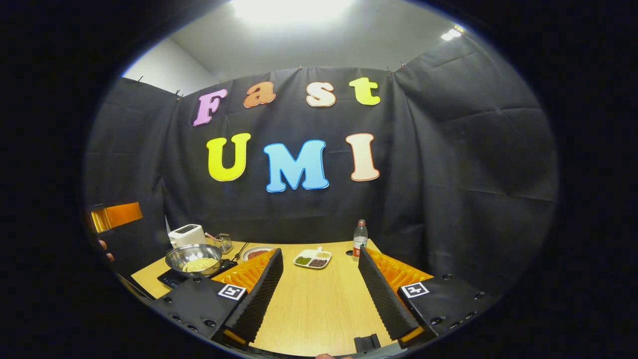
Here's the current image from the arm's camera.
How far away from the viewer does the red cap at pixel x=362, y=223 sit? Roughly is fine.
Approximately 0.64 m.

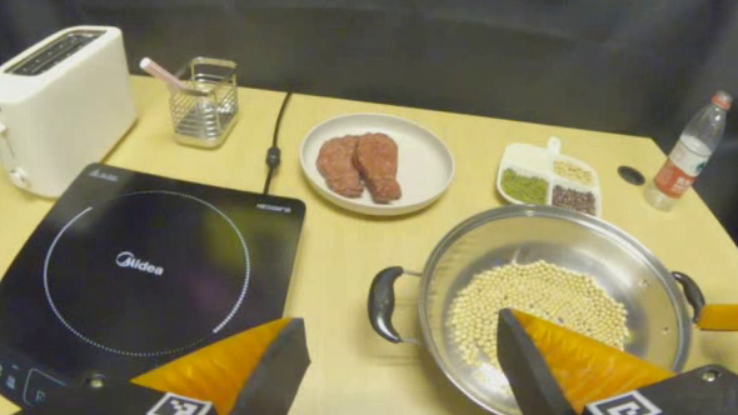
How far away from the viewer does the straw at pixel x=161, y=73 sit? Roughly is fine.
Approximately 0.45 m.

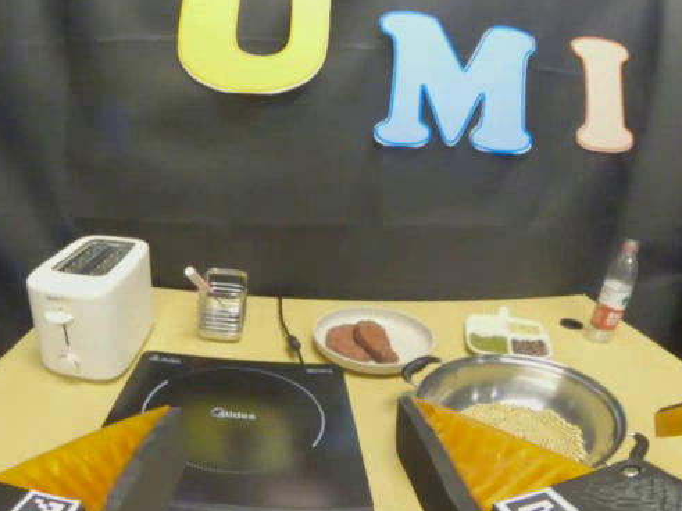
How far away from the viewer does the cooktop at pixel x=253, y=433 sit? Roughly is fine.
Approximately 0.47 m.

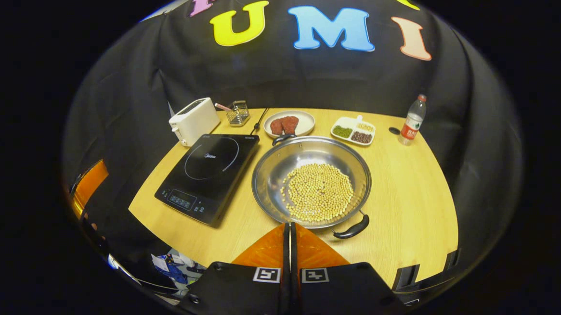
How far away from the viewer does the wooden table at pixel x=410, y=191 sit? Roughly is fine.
Approximately 0.31 m.

